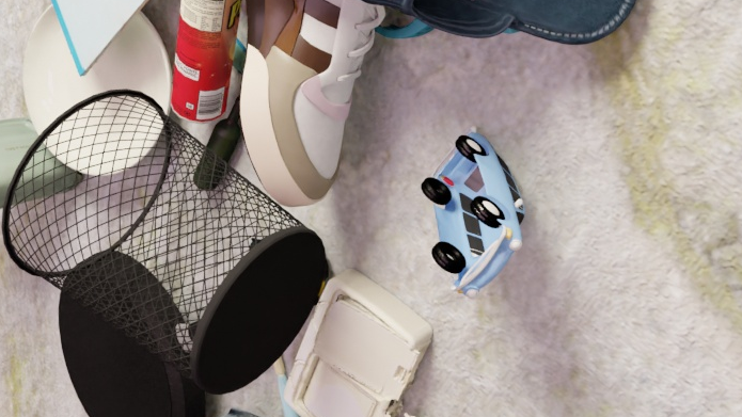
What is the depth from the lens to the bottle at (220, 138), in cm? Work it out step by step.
Edge pixels: (238, 99), (198, 188)
Physical span across the view: about 8.9 cm
Span in the image = sqrt((238 - 198)^2 + (188 - 99)^2) = 98 px
Focal length: about 980 px
Depth = focal length * physical span / span in the image = 980 * 8.9 / 98 = 89.0 cm
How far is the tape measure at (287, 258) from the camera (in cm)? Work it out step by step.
Edge pixels: (253, 245), (319, 296)
Physical span across the view: about 7.3 cm
Span in the image = sqrt((319 - 253)^2 + (296 - 245)^2) = 83 px
Depth = focal length * physical span / span in the image = 980 * 7.3 / 83 = 86.2 cm
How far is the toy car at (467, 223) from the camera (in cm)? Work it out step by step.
Edge pixels: (472, 131), (472, 295)
Physical span across the view: about 11.3 cm
Span in the image = 295 - 131 = 164 px
Depth = focal length * physical span / span in the image = 980 * 11.3 / 164 = 67.5 cm
